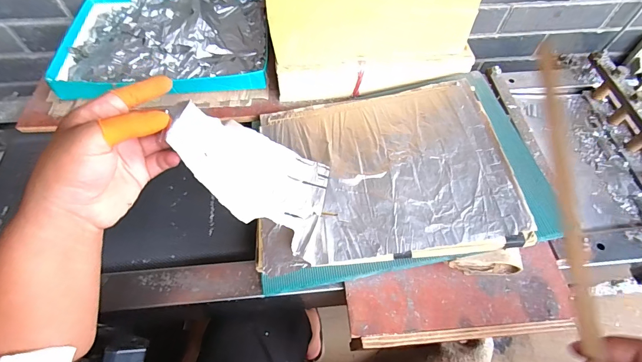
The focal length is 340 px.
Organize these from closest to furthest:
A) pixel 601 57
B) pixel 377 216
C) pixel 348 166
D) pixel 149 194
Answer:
pixel 377 216, pixel 348 166, pixel 149 194, pixel 601 57

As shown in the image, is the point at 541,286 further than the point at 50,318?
Yes

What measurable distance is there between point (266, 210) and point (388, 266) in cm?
13.7

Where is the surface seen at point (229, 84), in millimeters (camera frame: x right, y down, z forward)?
(-131, -138, 489)

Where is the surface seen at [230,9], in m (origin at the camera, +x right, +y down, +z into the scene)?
(-0.147, -0.277, 0.550)

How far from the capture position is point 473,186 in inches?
14.09

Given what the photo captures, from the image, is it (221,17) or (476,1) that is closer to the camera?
(476,1)

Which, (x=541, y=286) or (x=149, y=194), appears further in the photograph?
(x=149, y=194)

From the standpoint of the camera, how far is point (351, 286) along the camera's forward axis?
36.1 centimetres

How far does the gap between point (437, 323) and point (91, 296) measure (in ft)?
1.022

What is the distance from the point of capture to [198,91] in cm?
48.6

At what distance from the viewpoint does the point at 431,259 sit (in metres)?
0.345

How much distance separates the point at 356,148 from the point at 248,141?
0.130 m

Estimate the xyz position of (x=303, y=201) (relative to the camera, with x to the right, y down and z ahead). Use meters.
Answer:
(-0.019, 0.022, 0.365)

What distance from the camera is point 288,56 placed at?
433mm

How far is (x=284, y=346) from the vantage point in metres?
0.459

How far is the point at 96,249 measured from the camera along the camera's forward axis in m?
0.272

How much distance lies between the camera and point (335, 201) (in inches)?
14.64

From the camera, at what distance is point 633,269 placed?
0.457 meters

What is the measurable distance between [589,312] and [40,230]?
0.391 m

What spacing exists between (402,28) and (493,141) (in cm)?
17.9

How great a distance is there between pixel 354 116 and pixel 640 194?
38.9cm

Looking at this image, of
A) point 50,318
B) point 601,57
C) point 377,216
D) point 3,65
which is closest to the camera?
point 50,318
